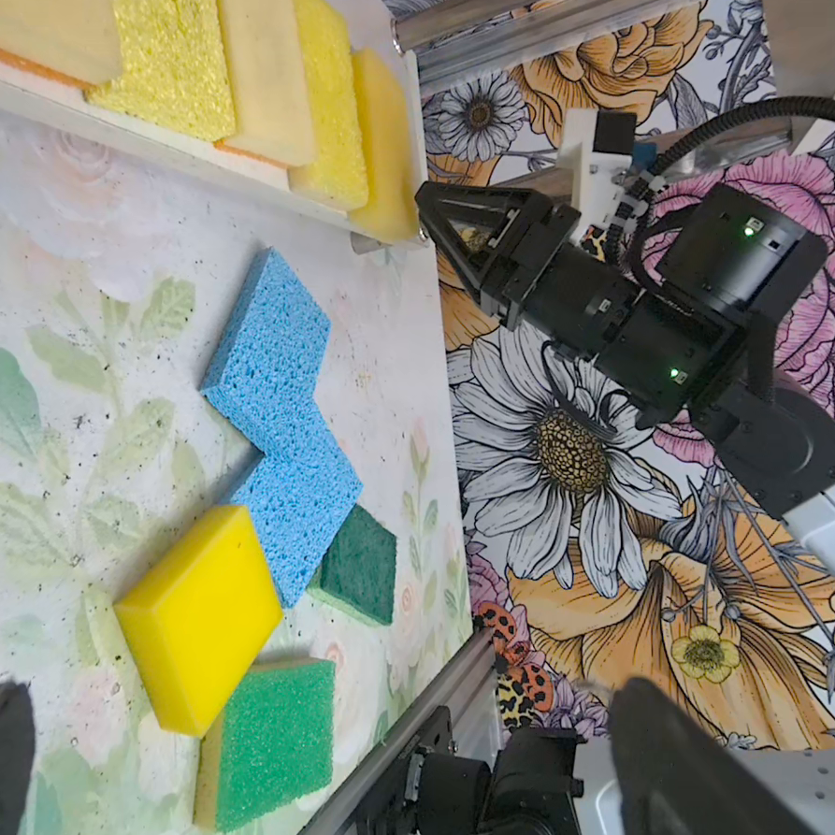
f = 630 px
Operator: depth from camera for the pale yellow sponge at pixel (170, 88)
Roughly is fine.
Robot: The camera is 25 centimeters from the pale yellow sponge at pixel (170, 88).
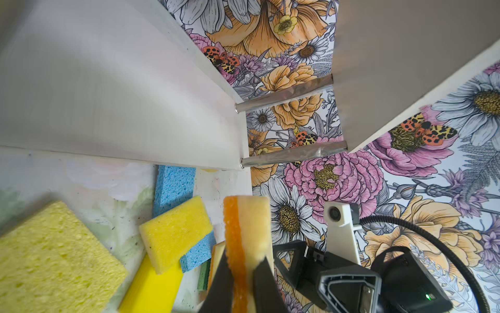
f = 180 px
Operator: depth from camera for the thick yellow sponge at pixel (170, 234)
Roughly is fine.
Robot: The camera is 27 centimeters from the thick yellow sponge at pixel (170, 234).
